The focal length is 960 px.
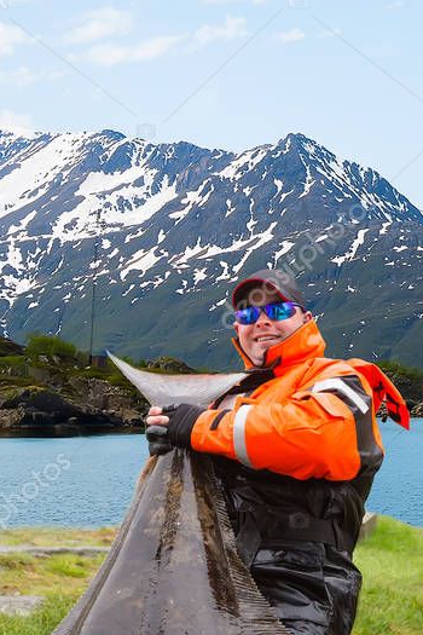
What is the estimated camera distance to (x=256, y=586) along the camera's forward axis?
4195 mm

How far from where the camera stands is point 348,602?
429cm

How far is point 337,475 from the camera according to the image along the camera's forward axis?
4.20m

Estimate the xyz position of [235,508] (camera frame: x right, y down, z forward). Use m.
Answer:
(0.11, 0.88, 4.37)

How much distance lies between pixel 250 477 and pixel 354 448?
0.49 meters

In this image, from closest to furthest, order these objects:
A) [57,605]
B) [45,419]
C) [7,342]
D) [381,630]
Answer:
[57,605] < [381,630] < [45,419] < [7,342]

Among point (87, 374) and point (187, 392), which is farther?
point (87, 374)

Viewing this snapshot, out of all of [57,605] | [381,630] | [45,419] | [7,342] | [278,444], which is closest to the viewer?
[278,444]

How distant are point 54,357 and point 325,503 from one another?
67610 millimetres

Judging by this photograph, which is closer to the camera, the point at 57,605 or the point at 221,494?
the point at 221,494

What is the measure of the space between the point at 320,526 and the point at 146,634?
3.14 feet

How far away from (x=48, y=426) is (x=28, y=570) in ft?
156

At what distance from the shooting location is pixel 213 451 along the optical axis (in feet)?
13.6

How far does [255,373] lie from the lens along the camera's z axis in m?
4.65

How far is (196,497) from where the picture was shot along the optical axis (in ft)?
13.8

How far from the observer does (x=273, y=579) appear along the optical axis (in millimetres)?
4248

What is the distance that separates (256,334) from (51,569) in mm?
10820

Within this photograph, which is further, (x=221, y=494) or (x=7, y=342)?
(x=7, y=342)

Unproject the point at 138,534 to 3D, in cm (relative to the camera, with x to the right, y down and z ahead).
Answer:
(-31, 92, 406)

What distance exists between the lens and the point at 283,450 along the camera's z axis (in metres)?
4.07

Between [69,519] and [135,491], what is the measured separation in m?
30.6

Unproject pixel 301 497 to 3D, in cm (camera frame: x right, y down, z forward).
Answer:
(40, 81, 429)

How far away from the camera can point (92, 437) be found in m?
60.1
